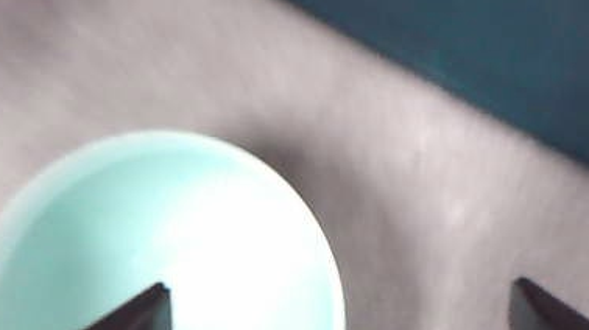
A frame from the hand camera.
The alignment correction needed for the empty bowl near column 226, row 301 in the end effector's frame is 4.4 cm to the left and 8.6 cm down.
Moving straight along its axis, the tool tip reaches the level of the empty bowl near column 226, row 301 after 12.6 cm.
